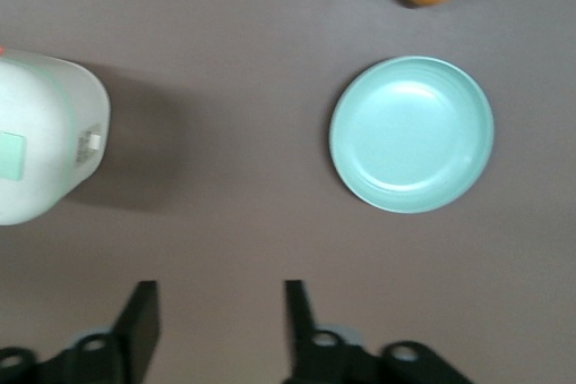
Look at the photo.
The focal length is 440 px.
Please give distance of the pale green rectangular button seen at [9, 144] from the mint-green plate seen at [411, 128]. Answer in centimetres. About 45.5 cm.
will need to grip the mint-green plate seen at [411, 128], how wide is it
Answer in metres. About 0.204 m.
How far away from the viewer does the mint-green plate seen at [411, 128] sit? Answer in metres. About 0.558 m.
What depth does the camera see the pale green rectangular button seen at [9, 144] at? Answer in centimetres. About 39.4 cm.
